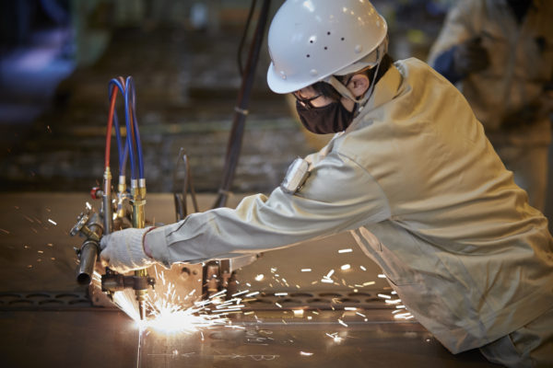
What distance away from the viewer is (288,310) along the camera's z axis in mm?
2771

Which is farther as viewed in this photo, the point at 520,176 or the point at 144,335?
the point at 520,176

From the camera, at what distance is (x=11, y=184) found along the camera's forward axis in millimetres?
5746

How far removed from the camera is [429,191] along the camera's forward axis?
7.02 feet

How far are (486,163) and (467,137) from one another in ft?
0.37

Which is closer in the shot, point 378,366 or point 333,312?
point 378,366

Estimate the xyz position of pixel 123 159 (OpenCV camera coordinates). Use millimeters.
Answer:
(-627, -100, 2559)

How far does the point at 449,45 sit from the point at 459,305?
2.49 metres

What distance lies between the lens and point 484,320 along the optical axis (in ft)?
7.33

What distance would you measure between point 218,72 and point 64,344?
10.5 m

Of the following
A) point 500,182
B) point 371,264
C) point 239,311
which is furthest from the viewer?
point 371,264

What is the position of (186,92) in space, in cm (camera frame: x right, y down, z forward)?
(-164, -168, 1144)

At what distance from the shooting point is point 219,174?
6.30 meters

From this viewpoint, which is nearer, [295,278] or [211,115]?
[295,278]

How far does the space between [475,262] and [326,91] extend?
2.63 feet

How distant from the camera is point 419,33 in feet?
45.3

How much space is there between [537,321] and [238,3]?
562 inches

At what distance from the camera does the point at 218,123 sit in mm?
8883

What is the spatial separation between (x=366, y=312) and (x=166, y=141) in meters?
5.26

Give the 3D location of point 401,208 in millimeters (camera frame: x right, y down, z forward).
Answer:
(426, 83, 2135)

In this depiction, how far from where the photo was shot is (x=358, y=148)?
2.09m

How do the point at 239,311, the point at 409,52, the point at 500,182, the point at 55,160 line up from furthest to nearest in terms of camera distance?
1. the point at 409,52
2. the point at 55,160
3. the point at 239,311
4. the point at 500,182

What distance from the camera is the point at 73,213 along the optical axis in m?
3.94
